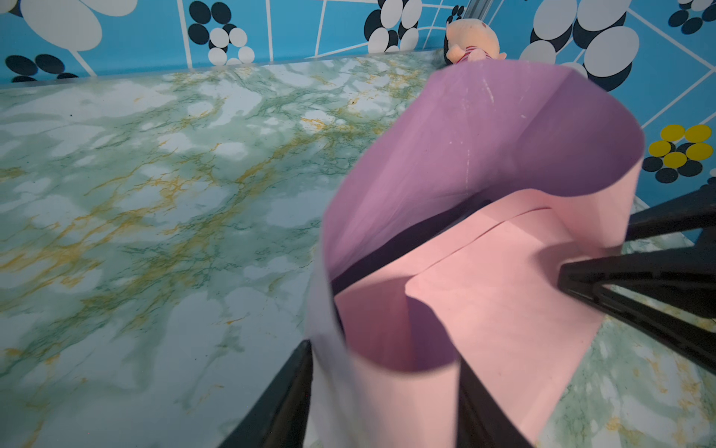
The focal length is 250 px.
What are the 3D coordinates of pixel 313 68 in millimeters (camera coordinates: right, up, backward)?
(-98, 211, -408)

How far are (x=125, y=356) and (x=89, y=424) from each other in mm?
33

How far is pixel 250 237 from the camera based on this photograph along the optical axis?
0.234m

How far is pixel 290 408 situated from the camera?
0.067 meters

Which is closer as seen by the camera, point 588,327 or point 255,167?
point 588,327

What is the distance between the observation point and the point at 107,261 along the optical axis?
19.4 centimetres

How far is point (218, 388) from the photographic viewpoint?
17.1 centimetres

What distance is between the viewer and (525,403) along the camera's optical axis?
0.103 metres

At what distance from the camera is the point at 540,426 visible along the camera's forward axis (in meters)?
0.104

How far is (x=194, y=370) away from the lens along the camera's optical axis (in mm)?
173

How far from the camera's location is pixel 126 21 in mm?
297

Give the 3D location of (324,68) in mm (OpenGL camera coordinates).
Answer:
(-82, 218, -419)

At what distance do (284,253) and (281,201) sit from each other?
56 mm

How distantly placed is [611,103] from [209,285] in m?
0.264

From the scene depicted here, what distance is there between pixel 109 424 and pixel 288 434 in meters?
0.172

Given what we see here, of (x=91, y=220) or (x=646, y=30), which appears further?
(x=646, y=30)

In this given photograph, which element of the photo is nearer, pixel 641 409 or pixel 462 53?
pixel 641 409
